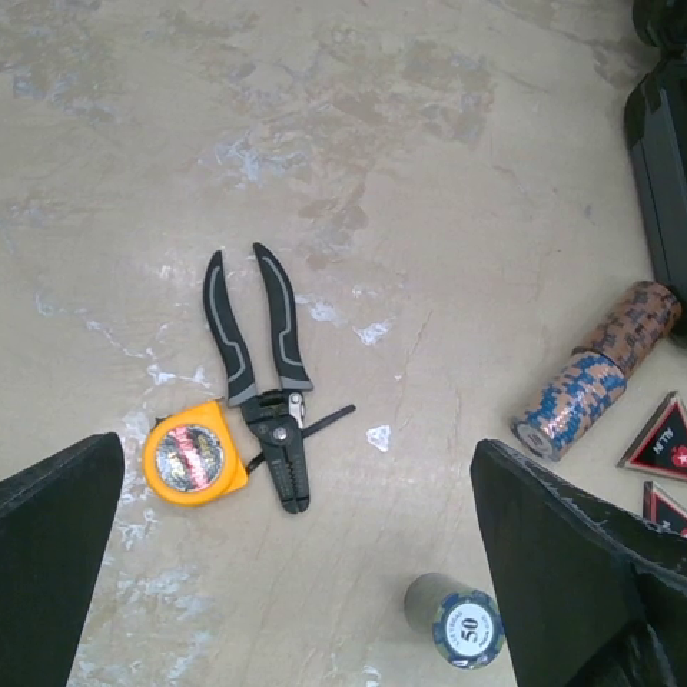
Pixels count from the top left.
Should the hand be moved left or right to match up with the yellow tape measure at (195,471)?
Left

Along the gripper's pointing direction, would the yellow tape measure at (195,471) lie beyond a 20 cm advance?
No

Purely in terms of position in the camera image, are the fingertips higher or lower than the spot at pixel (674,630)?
Higher

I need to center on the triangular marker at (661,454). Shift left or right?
Right

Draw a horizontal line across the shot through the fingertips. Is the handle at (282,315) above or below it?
Above

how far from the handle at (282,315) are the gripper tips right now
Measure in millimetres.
Approximately 262 mm

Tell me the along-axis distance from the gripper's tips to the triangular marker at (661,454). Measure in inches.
Approximately 5.7 in

